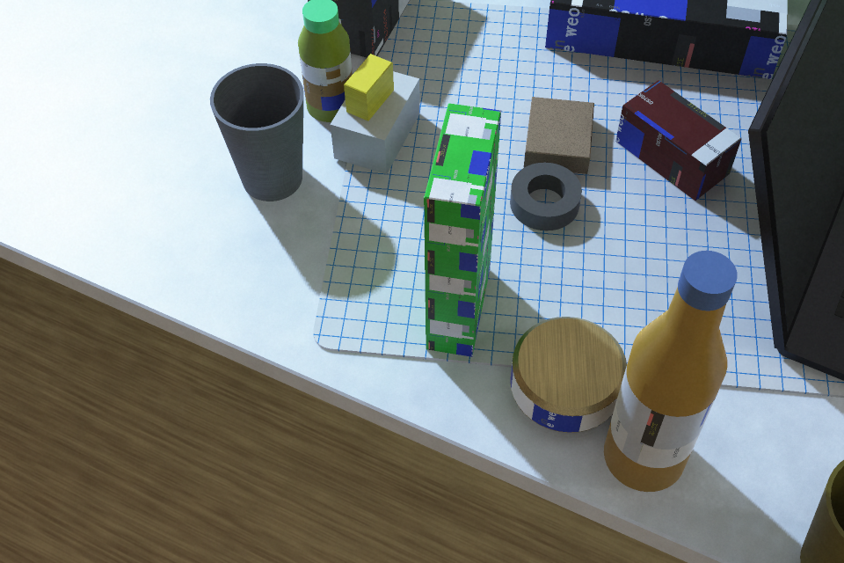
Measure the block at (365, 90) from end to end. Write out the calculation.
True size ≈ 5.5 cm
Edge pixels: (348, 112), (389, 62)
Apparent size = √((389 - 348)² + (112 - 62)²) = 65 px
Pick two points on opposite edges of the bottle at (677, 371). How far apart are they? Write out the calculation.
True size ≈ 5.7 cm
Edge pixels: (631, 351), (718, 389)
Apparent size = √((718 - 631)² + (389 - 351)²) = 95 px
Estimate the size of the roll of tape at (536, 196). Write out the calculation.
True size ≈ 5.8 cm
Edge pixels: (511, 196), (580, 196)
Apparent size = 580 - 511 = 69 px
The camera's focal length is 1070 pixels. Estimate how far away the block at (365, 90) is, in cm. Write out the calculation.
Distance from the camera = focal length × true size / apparent size = 1070 × 5.5 / 65 = 90.5 cm
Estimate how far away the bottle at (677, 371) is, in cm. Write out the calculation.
Distance from the camera = focal length × true size / apparent size = 1070 × 5.7 / 95 = 64.2 cm
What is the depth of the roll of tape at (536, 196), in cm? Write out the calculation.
Distance from the camera = focal length × true size / apparent size = 1070 × 5.8 / 69 = 89.9 cm
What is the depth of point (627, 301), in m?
0.867
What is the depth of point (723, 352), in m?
0.661
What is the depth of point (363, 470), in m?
1.445
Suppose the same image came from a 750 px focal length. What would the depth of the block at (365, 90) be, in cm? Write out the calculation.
Distance from the camera = focal length × true size / apparent size = 750 × 5.5 / 65 = 63.5 cm
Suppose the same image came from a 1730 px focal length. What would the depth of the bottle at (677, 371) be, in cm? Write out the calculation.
Distance from the camera = focal length × true size / apparent size = 1730 × 5.7 / 95 = 103.8 cm
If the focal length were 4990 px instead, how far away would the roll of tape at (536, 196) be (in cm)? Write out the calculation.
Distance from the camera = focal length × true size / apparent size = 4990 × 5.8 / 69 = 419.4 cm
